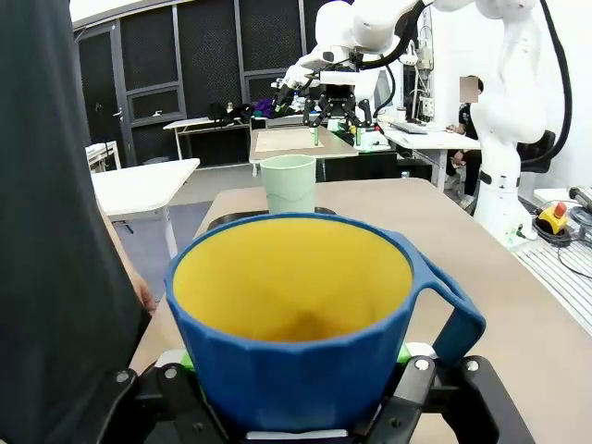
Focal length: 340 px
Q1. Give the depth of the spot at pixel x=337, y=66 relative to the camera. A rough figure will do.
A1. 2 feet

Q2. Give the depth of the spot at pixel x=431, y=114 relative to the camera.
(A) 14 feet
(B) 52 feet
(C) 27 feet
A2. (A) 14 feet

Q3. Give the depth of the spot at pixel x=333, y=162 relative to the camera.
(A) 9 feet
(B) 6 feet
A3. (B) 6 feet

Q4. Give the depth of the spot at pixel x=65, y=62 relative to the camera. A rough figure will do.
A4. 1 foot

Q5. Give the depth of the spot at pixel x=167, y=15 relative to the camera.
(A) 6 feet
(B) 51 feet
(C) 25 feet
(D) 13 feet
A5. (D) 13 feet

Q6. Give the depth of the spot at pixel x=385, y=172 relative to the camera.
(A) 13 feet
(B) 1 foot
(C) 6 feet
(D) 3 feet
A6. (C) 6 feet

